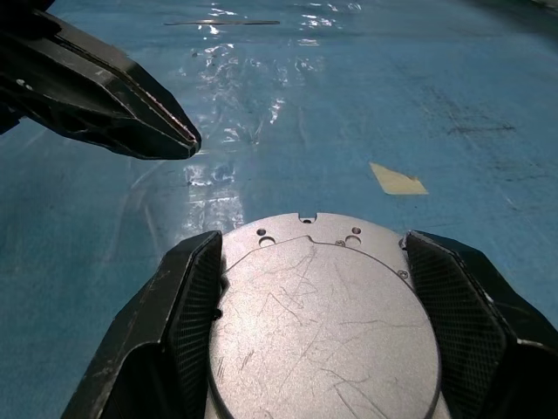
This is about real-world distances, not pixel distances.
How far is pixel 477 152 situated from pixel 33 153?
0.887ft

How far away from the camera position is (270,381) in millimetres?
73

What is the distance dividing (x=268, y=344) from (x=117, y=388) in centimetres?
3.3

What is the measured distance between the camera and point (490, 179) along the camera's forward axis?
20.3 cm

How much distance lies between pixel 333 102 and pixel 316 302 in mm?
203

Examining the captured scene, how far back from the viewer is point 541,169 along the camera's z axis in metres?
0.212

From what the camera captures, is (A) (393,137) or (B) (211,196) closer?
(B) (211,196)

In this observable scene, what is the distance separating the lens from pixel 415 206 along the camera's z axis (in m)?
0.183

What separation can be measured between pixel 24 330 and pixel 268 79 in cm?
23.0

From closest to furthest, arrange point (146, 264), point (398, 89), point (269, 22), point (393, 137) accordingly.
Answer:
point (146, 264)
point (393, 137)
point (398, 89)
point (269, 22)

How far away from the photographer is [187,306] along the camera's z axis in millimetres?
71

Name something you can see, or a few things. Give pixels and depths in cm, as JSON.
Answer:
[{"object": "lidded motor housing", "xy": [323, 324], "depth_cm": 8.2}]

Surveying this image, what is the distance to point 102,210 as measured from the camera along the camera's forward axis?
167 millimetres

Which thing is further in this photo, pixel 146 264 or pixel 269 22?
pixel 269 22

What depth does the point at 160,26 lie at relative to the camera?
1.134 ft

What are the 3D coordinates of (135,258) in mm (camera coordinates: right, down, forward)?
(-60, 21, 149)

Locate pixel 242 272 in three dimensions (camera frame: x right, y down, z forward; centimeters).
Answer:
(-0.9, 1.7, 9.5)

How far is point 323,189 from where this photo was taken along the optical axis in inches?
7.42
